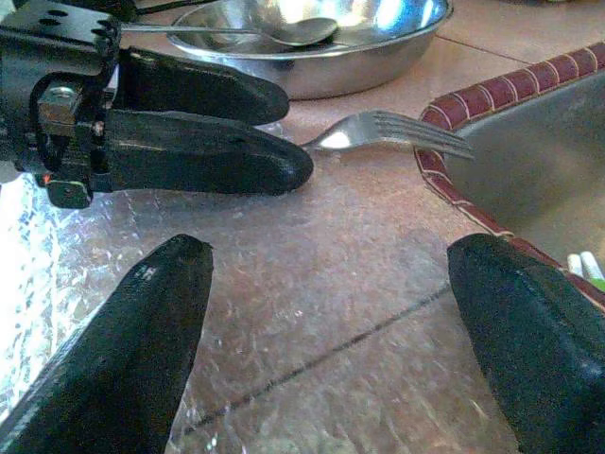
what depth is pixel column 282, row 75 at Roughly 188 mm.
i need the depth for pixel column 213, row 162 I'd say 126 mm.
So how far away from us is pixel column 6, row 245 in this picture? The camera is 134 mm from pixel column 6, row 245.
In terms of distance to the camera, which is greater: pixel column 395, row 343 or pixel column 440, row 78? Pixel column 440, row 78 is the farther one.
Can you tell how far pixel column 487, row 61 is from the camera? Around 240 mm.
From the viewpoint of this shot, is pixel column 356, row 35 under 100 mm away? no
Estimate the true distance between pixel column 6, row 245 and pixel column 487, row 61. It's about 269 mm.
